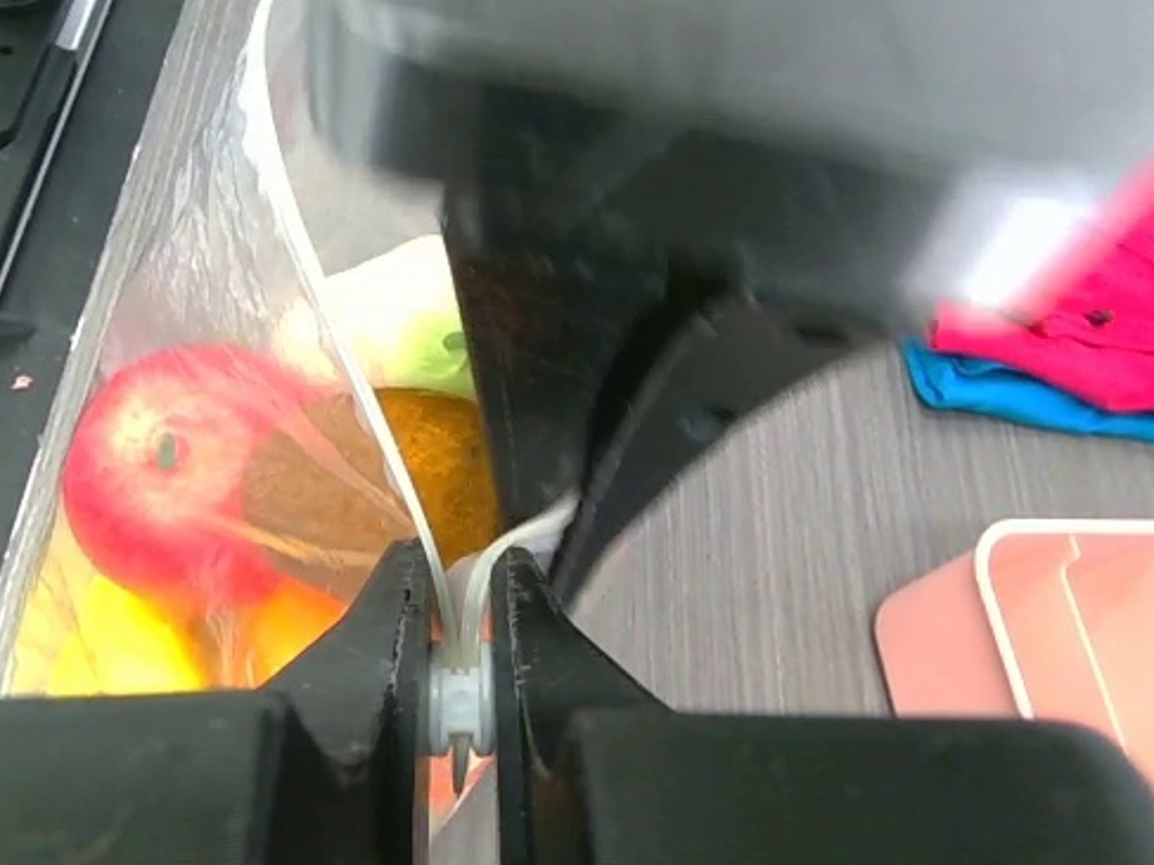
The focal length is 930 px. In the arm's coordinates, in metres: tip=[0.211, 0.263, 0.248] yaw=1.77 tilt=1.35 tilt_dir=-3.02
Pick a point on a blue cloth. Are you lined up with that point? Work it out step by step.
Blue cloth: pixel (949, 380)
Where the gripper would land if it went straight down: (464, 572)
Offset right in the image ≈ 0.331 m
Offset up in the image ≈ 0.213 m
Image right, in the arm's axes = (cos(yaw), sin(yaw)) = (cos(1.77), sin(1.77)) = (-0.198, 0.980)
Image up, in the arm's axes = (-sin(yaw), cos(yaw)) = (-0.980, -0.198)
Move = offset right · image right + offset up · image up = 0.331 · (-0.198, 0.980) + 0.213 · (-0.980, -0.198) = (-0.274, 0.282) m
Target = tip + move = (0.211, 0.263) + (-0.274, 0.282) = (-0.063, 0.545) m
Length of the move = √((-0.274)² + 0.282²) = 0.393 m
Lined up (within 0.02 m)? 0.393 ≥ 0.02, so no
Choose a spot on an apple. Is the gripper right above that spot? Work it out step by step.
Apple: pixel (171, 432)
Where the gripper would land if it went straight down: (464, 572)
Offset right in the image ≈ -0.052 m
Offset up in the image ≈ 0.060 m
Image right, in the arm's axes = (cos(yaw), sin(yaw)) = (cos(1.77), sin(1.77)) = (-0.198, 0.980)
Image up, in the arm's axes = (-sin(yaw), cos(yaw)) = (-0.980, -0.198)
Move = offset right · image right + offset up · image up = -0.052 · (-0.198, 0.980) + 0.060 · (-0.980, -0.198) = (-0.049, -0.063) m
Target = tip + move = (0.211, 0.263) + (-0.049, -0.063) = (0.162, 0.200) m
Length of the move = √((-0.049)² + (-0.063)²) = 0.080 m
Lined up (within 0.02 m)? 0.080 ≥ 0.02, so no
